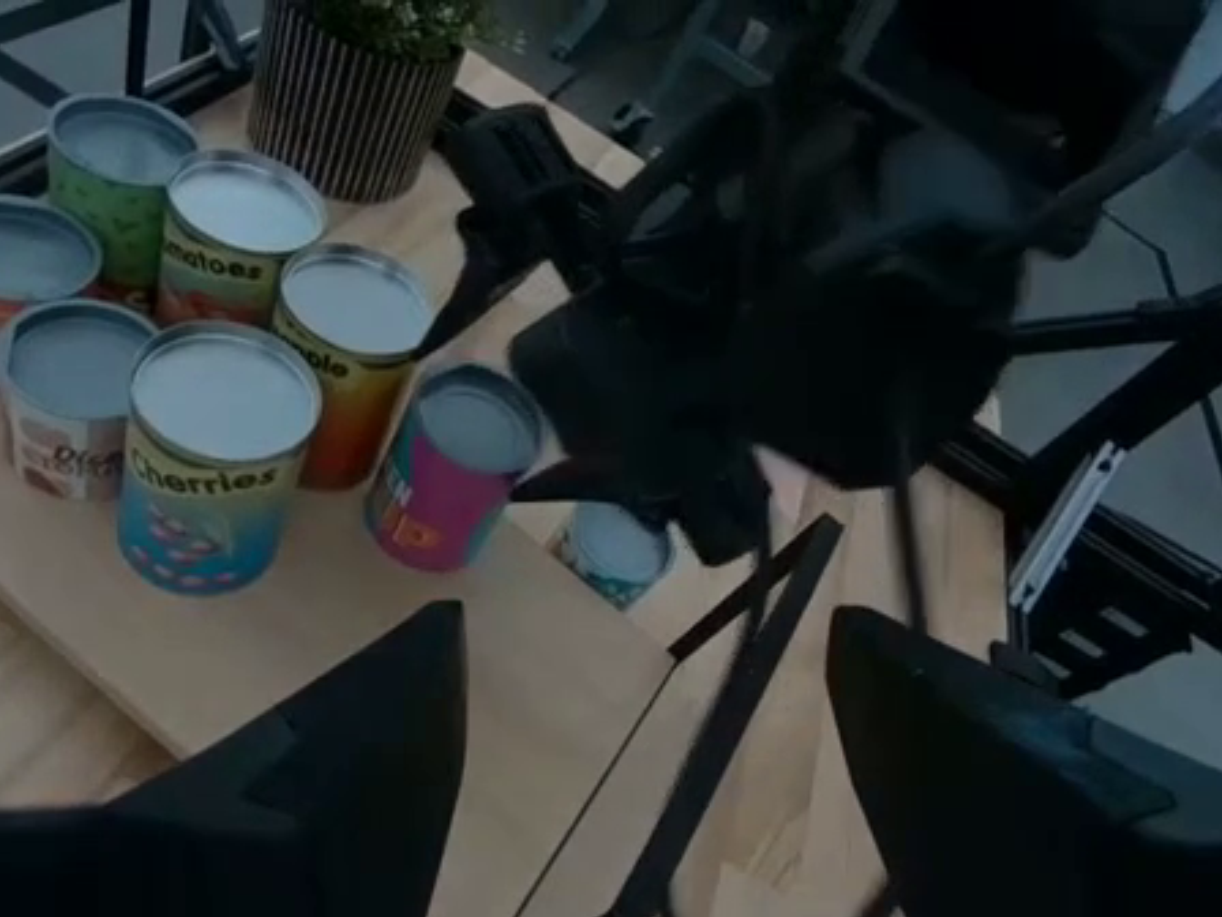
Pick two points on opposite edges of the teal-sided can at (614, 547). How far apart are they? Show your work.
Actual size ≈ 5.9 cm
Edges: (573, 514), (656, 581)
Size in pixels = sqrt((656 - 573)^2 + (581 - 514)^2) = 107 px
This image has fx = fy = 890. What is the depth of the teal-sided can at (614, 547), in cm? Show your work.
Distance = focal length * actual size / size in pixels = 890 * 5.9 / 107 = 49.1 cm
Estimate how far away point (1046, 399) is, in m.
2.953
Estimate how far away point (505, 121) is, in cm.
29.7
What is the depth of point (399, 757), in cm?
7.5
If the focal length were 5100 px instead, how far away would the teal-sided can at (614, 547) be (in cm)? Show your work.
Distance = focal length * actual size / size in pixels = 5100 * 5.9 / 107 = 281.2 cm
